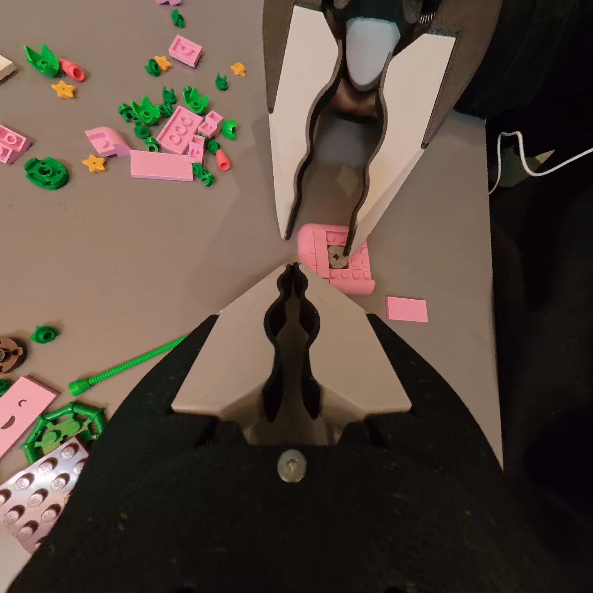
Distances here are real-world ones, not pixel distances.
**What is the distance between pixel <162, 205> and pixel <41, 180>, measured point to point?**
Around 55 mm.

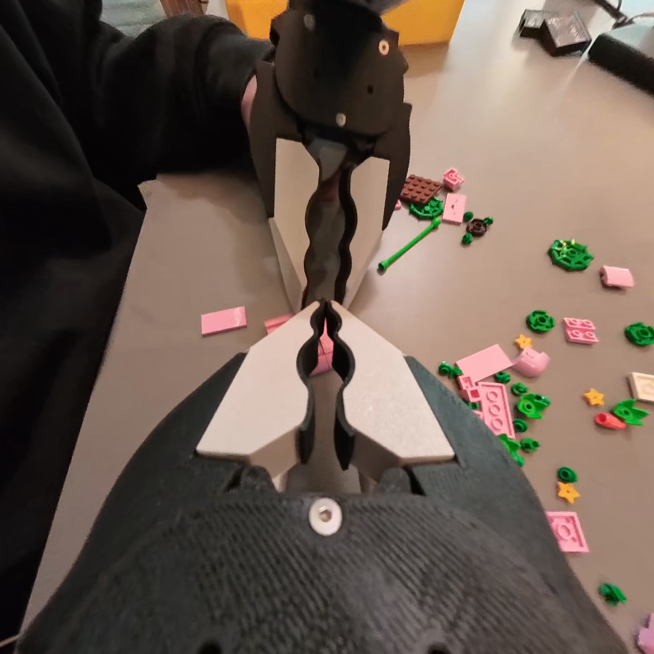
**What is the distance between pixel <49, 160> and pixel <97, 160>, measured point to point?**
Around 112 mm.

